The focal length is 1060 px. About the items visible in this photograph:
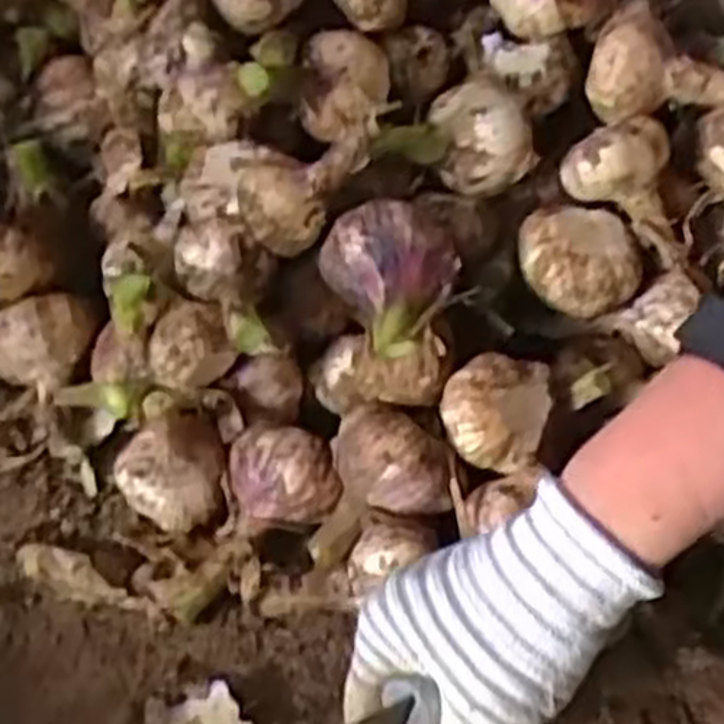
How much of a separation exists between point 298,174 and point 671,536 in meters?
0.222

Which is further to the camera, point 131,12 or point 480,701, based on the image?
point 131,12

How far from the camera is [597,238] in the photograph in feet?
1.661

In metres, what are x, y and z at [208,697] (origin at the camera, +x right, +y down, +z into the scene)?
(-0.063, 0.138, 0.440)

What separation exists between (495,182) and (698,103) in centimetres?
11.3

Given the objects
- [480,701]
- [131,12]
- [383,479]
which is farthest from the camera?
[131,12]

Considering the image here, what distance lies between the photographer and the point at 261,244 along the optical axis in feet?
1.574

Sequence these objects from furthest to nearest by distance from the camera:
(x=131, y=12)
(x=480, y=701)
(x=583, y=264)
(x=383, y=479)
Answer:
(x=131, y=12) → (x=583, y=264) → (x=383, y=479) → (x=480, y=701)

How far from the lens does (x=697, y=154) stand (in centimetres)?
54.6

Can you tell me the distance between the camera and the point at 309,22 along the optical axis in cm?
50.7

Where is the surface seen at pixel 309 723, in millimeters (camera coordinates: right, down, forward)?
(-22, 150, 444)

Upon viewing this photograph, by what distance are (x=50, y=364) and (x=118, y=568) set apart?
107mm

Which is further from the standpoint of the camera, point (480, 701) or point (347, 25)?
point (347, 25)

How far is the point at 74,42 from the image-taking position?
625 mm

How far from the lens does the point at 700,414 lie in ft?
1.160

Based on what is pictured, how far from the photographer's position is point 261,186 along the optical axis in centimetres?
46.5

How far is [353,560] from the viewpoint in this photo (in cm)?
45.2

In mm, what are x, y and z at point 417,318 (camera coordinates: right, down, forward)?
(24, -19, 466)

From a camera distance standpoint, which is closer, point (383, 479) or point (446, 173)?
point (383, 479)

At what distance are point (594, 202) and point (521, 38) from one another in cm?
9.2

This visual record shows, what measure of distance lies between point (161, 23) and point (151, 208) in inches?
3.73

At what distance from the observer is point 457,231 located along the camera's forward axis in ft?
1.634

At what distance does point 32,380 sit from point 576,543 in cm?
29.5
